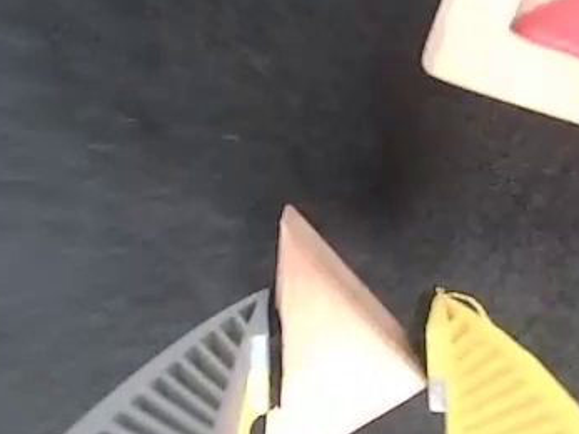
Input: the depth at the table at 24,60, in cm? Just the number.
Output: 12.3
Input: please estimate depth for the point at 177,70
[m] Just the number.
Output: 0.122
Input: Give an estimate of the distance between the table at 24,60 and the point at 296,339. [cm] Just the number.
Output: 6.3
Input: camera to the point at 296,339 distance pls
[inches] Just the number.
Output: 5.0
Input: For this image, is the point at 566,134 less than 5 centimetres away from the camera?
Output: No
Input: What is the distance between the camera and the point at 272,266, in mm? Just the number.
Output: 139
